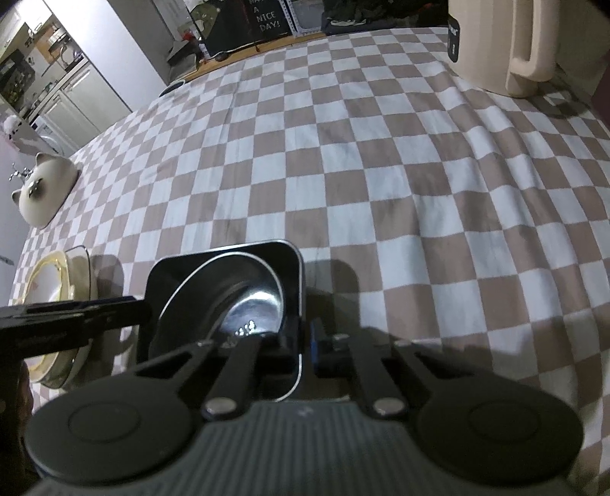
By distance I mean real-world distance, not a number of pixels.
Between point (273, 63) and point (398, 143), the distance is 27.4 cm.
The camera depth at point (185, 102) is 39.5 cm.
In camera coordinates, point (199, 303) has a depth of 18.5 cm.
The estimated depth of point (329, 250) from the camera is 21.5 cm.
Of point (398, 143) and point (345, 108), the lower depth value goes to point (398, 143).
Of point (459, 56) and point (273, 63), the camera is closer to point (459, 56).
